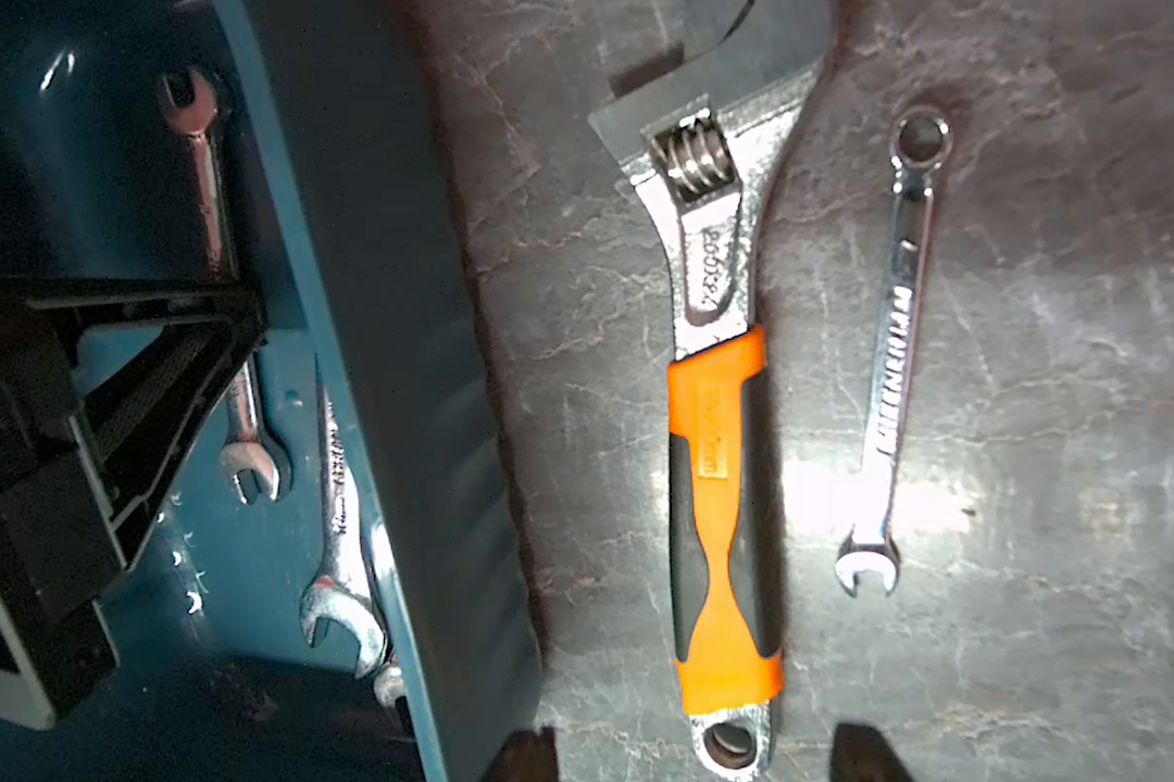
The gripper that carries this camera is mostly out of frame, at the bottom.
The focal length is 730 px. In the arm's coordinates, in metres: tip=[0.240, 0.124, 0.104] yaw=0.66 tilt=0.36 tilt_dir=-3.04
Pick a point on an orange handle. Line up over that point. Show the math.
Orange handle: pixel (721, 476)
Where the gripper would land: (808, 471)
Offset right in the picture ≈ -0.018 m
Offset up in the picture ≈ 0.003 m
Picture right, in the arm's axes = (cos(yaw), sin(yaw)) = (cos(0.66), sin(0.66)) = (0.790, 0.613)
Picture up, in the arm's axes = (-sin(yaw), cos(yaw)) = (-0.613, 0.790)
Move = offset right × picture right + offset up × picture up = -0.018 × (0.790, 0.613) + 0.003 × (-0.613, 0.790) = (-0.016, -0.009) m
Goal = tip + move = (0.240, 0.124) + (-0.016, -0.009) = (0.224, 0.115) m
Length of the move = √((-0.016)² + (-0.009)²) = 0.018 m
Already lined up (within 0.02 m)? 0.018 < 0.02, so yes
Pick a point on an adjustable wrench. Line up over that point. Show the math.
Adjustable wrench: pixel (699, 133)
Where the gripper would land: (808, 471)
Offset right in the picture ≈ -0.025 m
Offset up in the picture ≈ 0.076 m
Picture right, in the arm's axes = (cos(yaw), sin(yaw)) = (cos(0.66), sin(0.66)) = (0.790, 0.613)
Picture up, in the arm's axes = (-sin(yaw), cos(yaw)) = (-0.613, 0.790)
Move = offset right × picture right + offset up × picture up = -0.025 × (0.790, 0.613) + 0.076 × (-0.613, 0.790) = (-0.066, 0.045) m
Goal = tip + move = (0.240, 0.124) + (-0.066, 0.045) = (0.174, 0.169) m
Length of the move = √((-0.066)² + 0.045²) = 0.080 m
Already lined up (within 0.02 m)? 0.080 ≥ 0.02, so no
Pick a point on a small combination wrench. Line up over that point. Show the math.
Small combination wrench: pixel (337, 598)
Where the gripper would land: (808, 471)
Offset right in the picture ≈ -0.148 m
Offset up in the picture ≈ -0.060 m
Picture right, in the arm's axes = (cos(yaw), sin(yaw)) = (cos(0.66), sin(0.66)) = (0.790, 0.613)
Picture up, in the arm's axes = (-sin(yaw), cos(yaw)) = (-0.613, 0.790)
Move = offset right × picture right + offset up × picture up = -0.148 × (0.790, 0.613) + (-0.060) × (-0.613, 0.790) = (-0.080, -0.138) m
Goal = tip + move = (0.240, 0.124) + (-0.080, -0.138) = (0.160, -0.014) m
Length of the move = √((-0.080)² + (-0.138)²) = 0.160 m
Already lined up (within 0.02 m)? 0.160 ≥ 0.02, so no
